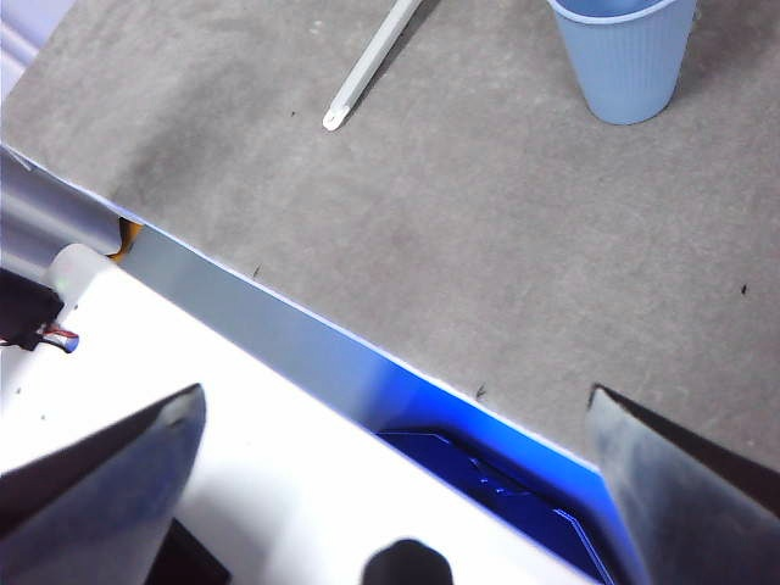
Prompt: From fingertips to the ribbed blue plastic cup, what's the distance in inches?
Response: It measures 10.0 inches.

